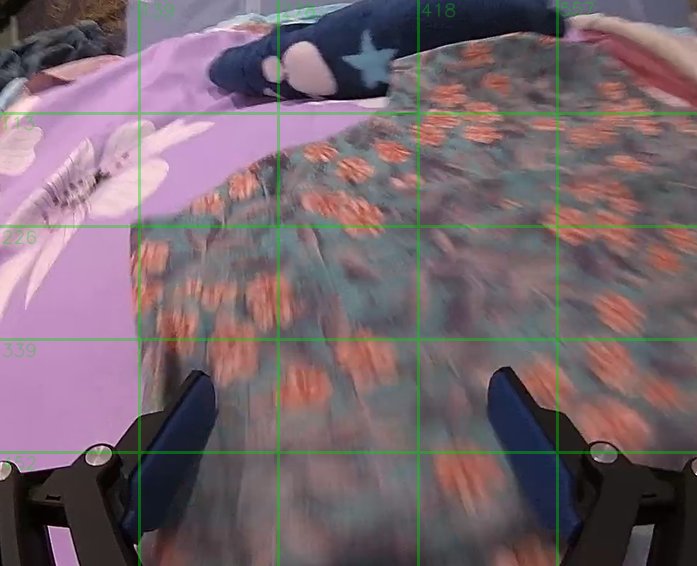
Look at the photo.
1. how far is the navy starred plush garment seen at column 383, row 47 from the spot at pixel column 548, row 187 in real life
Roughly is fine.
20 centimeters
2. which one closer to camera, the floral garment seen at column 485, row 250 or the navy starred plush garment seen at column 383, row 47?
the floral garment
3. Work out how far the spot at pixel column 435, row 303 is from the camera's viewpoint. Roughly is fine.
14 centimeters
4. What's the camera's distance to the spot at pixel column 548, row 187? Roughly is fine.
17 centimeters
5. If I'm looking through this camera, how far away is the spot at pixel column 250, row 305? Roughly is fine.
15 centimeters
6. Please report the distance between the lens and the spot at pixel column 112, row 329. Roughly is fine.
16 centimeters
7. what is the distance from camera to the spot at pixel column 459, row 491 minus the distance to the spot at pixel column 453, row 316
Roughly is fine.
-4 centimeters
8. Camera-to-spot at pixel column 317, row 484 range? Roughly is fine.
10 centimeters
